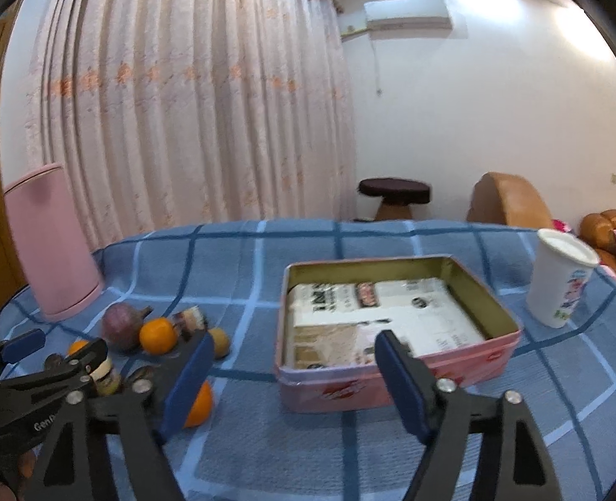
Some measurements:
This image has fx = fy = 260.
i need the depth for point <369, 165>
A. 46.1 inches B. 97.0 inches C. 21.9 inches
B
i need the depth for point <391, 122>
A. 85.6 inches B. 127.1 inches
A
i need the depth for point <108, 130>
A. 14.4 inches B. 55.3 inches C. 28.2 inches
C
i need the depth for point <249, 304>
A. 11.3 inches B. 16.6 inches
A
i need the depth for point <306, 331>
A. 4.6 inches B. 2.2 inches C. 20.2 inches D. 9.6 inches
D
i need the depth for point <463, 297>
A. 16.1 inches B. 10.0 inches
B
